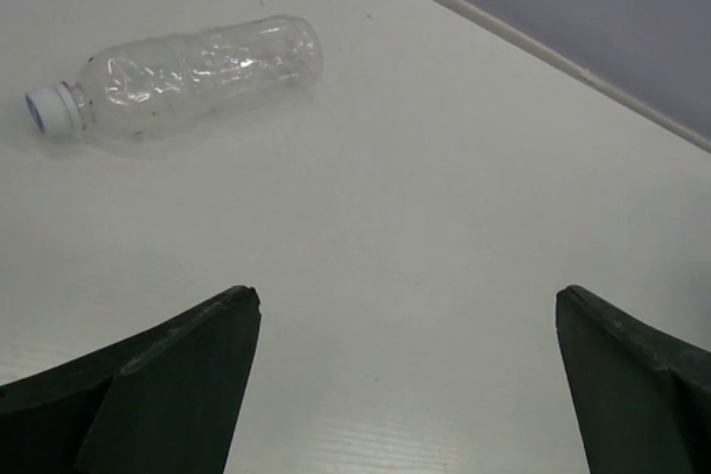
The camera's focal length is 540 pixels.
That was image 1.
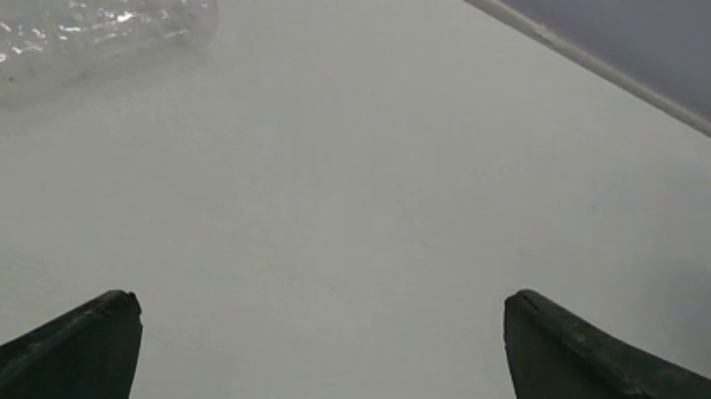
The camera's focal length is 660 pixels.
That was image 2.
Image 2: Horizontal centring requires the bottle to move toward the right.
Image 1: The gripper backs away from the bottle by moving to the right.
